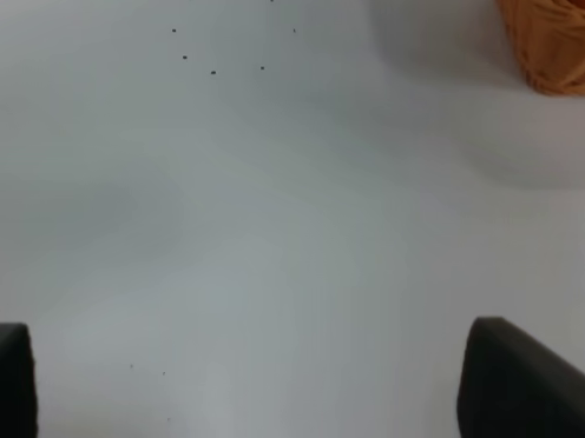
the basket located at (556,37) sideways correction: right by 19 centimetres
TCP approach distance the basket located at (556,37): 32 centimetres
